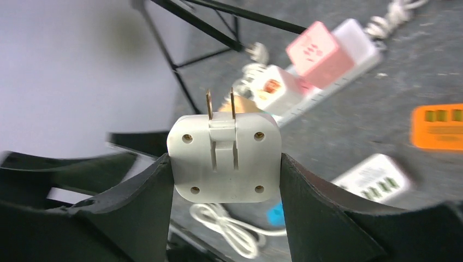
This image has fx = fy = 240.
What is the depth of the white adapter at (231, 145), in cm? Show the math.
Physical size ≈ 6.4 cm
Edges: (167, 147), (281, 145)
Apparent size = √((281 - 167)² + (147 - 145)²) = 114 px
Depth = focal length × physical size / apparent size = 240 × 6.4 / 114 = 13.5 cm
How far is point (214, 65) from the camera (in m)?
0.649
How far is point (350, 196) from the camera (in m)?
0.083
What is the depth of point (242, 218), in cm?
46.2
